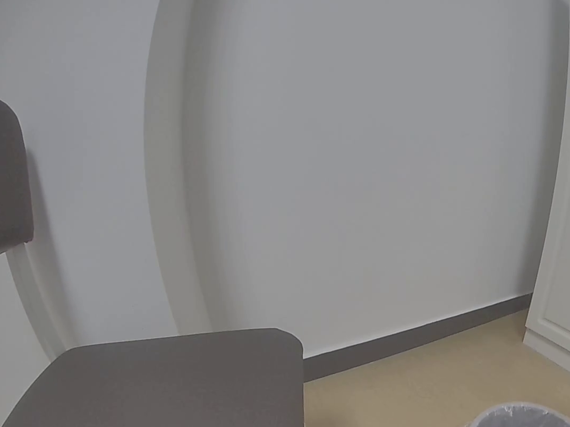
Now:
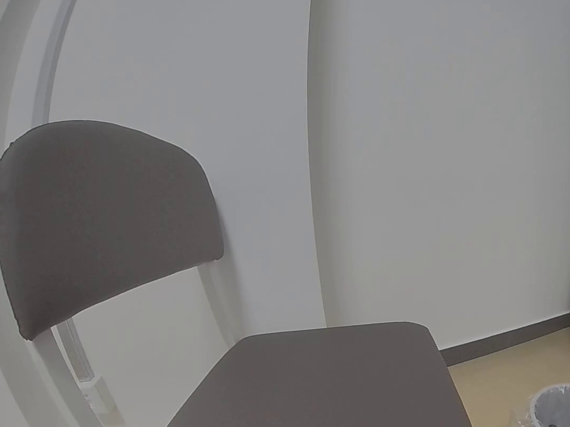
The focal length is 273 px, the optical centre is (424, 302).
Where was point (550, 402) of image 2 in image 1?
[493, 426]
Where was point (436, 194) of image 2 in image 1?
[357, 147]
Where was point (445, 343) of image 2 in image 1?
[368, 334]
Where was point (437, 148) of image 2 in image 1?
[362, 88]
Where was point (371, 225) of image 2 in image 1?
[266, 185]
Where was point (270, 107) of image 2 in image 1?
[109, 22]
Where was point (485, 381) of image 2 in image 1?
[416, 380]
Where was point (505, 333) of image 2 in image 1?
[442, 321]
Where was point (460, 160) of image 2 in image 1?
[392, 106]
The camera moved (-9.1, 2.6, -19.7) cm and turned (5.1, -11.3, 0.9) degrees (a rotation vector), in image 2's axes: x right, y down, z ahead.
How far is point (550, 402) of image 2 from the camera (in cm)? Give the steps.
Match in image 1: (493, 426)
Lens distortion: too large to triangulate
Depth ≈ 62.3 cm
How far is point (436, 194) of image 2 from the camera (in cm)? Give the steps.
Match in image 1: (357, 147)
Lens distortion: too large to triangulate
Depth ≈ 90.0 cm
